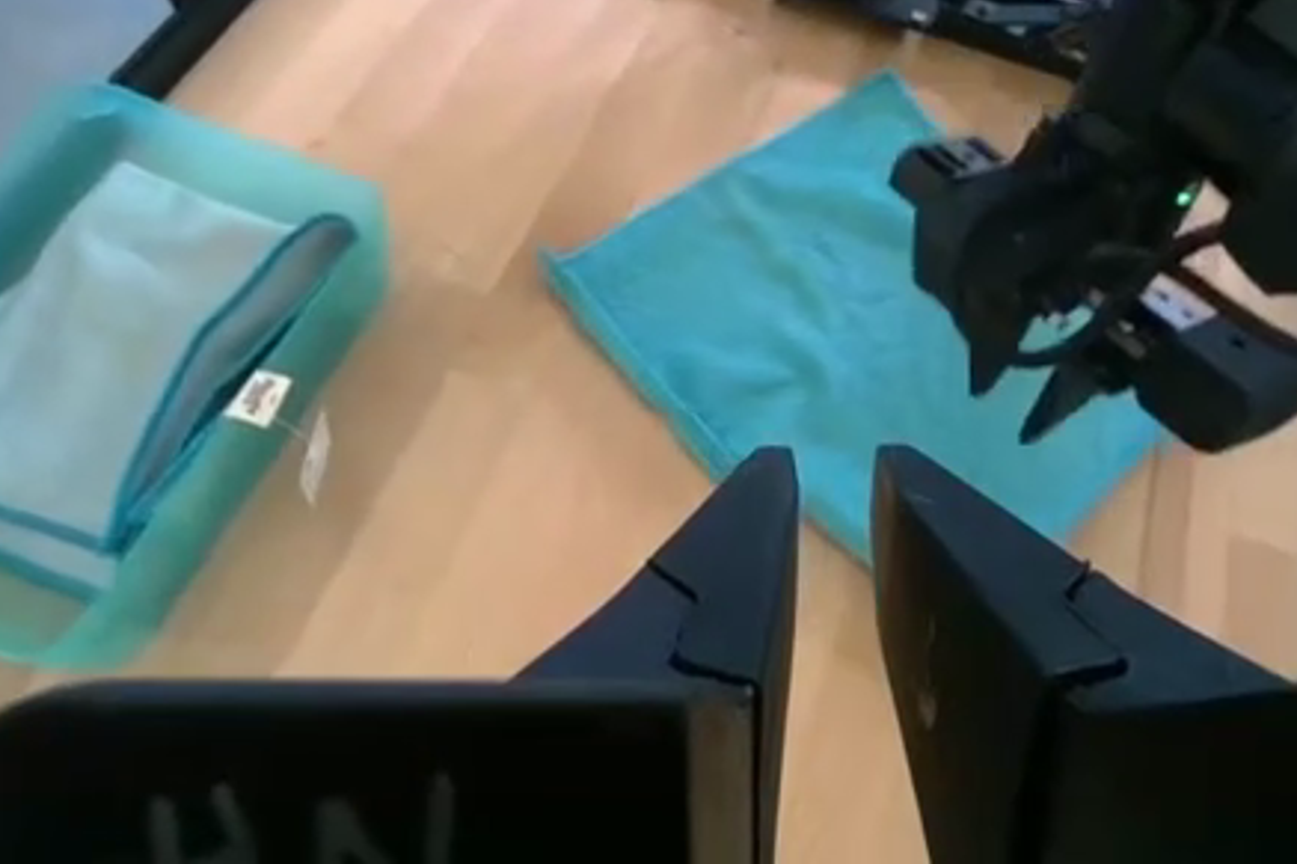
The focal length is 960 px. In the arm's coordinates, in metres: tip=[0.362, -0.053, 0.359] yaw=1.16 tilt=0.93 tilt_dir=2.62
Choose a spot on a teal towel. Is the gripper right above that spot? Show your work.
Teal towel: at (743, 298)
Where the gripper would land: (646, 838)
Gap right in the picture ≈ 0.040 m
Gap up in the picture ≈ 0.276 m
Picture right, in the arm's axes = (cos(yaw), sin(yaw)) = (cos(1.16), sin(1.16)) = (0.399, 0.917)
Picture up, in the arm's axes = (-sin(yaw), cos(yaw)) = (-0.917, 0.399)
Move = gap right × picture right + gap up × picture up = 0.040 × (0.399, 0.917) + 0.276 × (-0.917, 0.399) = (-0.237, 0.147) m
Goal = tip + move = (0.362, -0.053) + (-0.237, 0.147) = (0.125, 0.094) m
Distance to move = √((-0.237)² + 0.147²) = 0.279 m
Lined up (within 0.02 m)? 0.279 ≥ 0.02, so no
